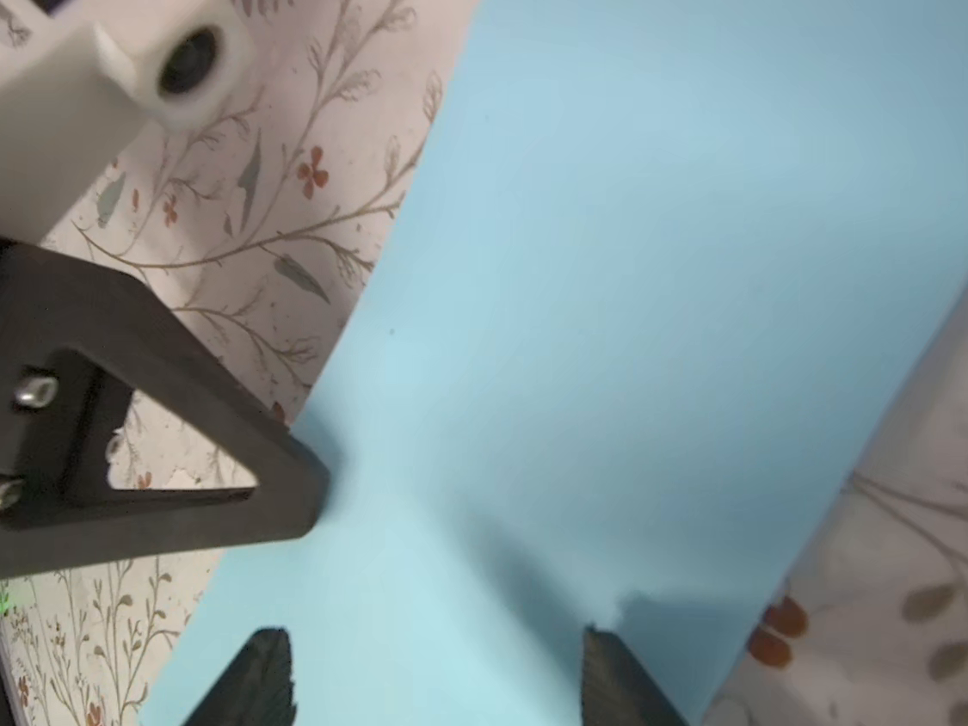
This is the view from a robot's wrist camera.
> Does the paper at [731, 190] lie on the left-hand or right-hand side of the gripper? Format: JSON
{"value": "right"}
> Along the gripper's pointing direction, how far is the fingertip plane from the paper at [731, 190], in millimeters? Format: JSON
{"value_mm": 35}
